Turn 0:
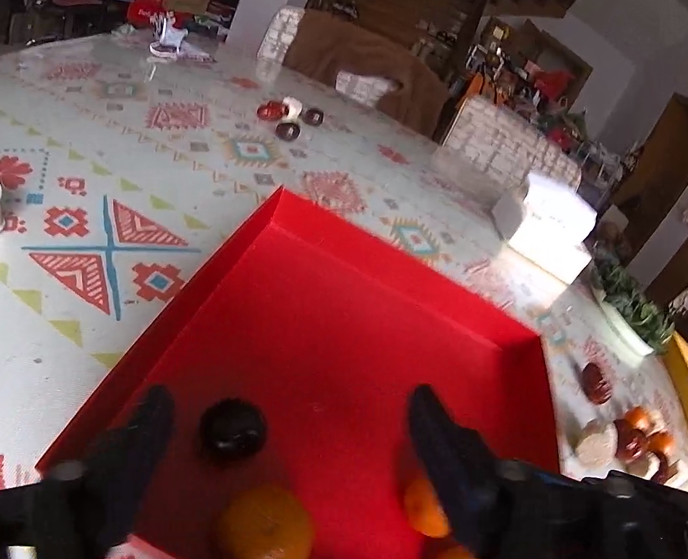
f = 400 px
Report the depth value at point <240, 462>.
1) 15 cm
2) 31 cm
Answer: 1
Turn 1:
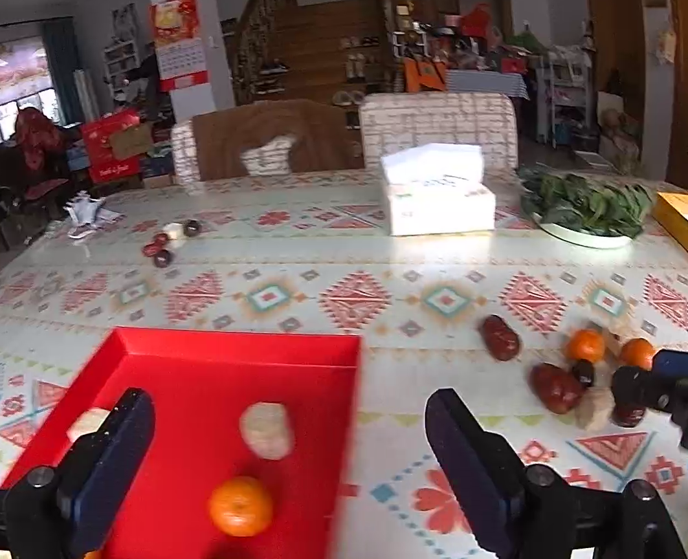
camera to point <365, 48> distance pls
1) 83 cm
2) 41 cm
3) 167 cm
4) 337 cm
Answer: 4
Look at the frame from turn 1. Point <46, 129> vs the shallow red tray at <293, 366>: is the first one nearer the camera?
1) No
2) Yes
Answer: 1
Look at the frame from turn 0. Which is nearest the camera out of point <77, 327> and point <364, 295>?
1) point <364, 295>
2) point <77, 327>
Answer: 2
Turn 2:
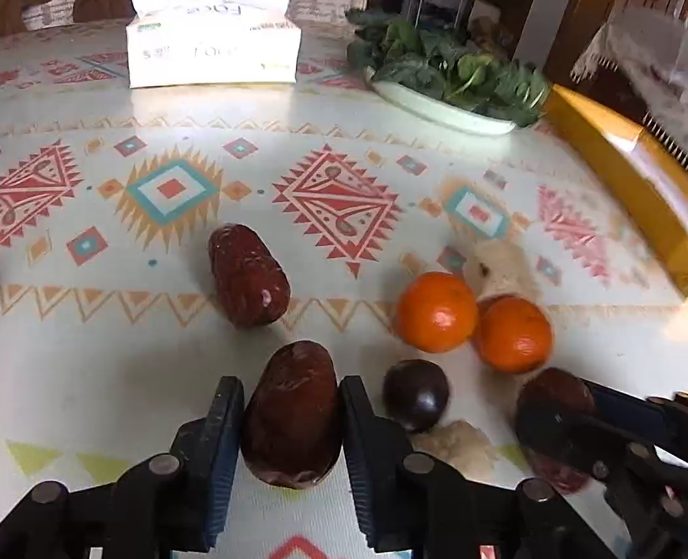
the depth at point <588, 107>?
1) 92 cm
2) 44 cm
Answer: 2
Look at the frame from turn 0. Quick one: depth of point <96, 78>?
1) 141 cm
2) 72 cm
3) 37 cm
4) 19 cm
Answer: 3
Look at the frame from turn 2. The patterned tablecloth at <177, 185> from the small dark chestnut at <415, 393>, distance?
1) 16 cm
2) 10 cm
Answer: 1
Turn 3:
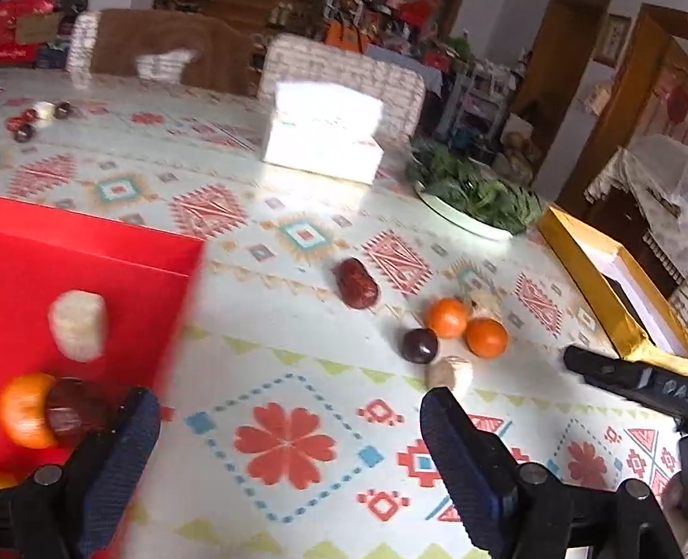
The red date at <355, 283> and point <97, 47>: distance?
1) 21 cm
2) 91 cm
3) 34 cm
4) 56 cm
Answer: 2
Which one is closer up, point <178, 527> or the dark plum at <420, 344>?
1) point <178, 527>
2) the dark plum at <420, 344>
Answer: 1
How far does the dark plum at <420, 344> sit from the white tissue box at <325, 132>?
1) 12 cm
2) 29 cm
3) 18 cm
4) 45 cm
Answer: 2
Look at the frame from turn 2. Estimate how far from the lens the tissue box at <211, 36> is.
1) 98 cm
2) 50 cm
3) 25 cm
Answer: 3
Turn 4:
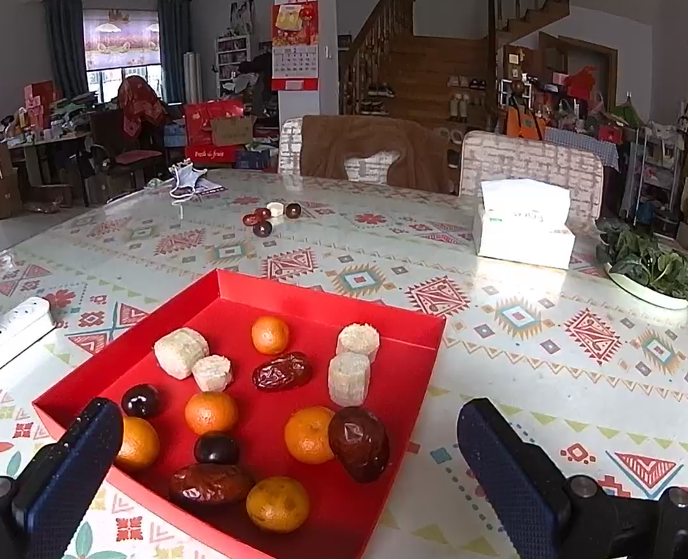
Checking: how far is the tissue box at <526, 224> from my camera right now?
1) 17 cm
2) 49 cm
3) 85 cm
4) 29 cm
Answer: 2
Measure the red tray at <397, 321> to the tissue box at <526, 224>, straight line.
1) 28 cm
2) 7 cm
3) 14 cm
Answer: 1
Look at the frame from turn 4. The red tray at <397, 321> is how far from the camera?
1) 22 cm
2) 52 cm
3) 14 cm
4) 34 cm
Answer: 4
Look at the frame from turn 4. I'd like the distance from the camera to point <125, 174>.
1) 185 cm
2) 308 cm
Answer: 2
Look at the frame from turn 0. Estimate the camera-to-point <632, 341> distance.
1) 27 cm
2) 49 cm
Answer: 2
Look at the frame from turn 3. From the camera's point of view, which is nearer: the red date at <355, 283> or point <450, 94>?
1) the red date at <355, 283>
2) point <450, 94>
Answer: 1
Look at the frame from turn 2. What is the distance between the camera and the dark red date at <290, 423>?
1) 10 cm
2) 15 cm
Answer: 1
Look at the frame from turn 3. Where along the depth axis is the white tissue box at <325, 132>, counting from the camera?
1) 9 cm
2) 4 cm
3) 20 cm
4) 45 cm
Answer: 4
